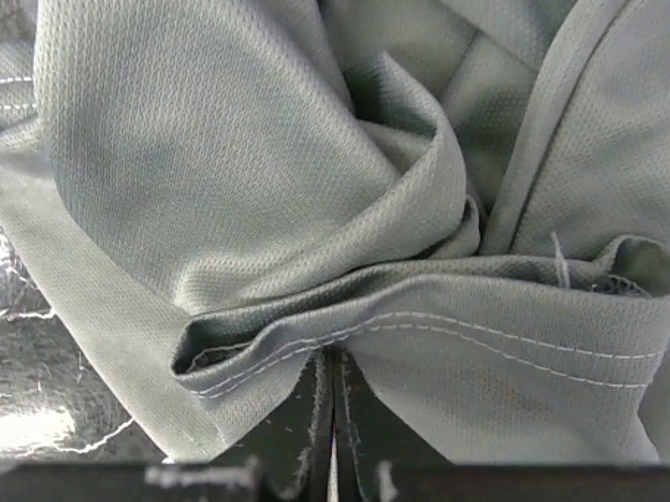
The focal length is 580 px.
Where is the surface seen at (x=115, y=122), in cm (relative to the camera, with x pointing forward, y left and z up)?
(11.4, 4.3, 2.5)

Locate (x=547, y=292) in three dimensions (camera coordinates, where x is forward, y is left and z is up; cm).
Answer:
(12.4, -4.6, -0.9)

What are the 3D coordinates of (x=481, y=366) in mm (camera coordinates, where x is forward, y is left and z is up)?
(136, -35, -28)

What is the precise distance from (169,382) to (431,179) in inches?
5.08

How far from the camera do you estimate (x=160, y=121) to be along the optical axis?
115mm

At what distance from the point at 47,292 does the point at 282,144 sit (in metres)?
0.128

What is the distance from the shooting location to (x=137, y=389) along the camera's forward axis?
203 mm

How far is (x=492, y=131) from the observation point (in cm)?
14.7

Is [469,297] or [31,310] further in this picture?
[31,310]

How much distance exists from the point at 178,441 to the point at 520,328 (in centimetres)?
13.7

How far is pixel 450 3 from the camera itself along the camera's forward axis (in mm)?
131

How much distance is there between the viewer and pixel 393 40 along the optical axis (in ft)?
0.475

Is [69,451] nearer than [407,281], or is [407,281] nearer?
[407,281]

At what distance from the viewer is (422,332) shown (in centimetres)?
13.4

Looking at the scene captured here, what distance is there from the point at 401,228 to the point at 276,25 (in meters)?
0.047

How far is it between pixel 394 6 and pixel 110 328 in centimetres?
13.8

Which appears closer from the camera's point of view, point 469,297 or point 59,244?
point 469,297

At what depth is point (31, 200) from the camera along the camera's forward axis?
19.8cm

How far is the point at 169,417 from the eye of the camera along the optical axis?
0.671 feet

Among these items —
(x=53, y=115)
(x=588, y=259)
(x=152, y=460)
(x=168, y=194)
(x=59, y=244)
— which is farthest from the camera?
(x=152, y=460)

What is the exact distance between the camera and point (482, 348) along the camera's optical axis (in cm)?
13.3

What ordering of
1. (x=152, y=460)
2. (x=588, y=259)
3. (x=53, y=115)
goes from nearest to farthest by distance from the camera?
(x=53, y=115) < (x=588, y=259) < (x=152, y=460)

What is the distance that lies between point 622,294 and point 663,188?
29 mm
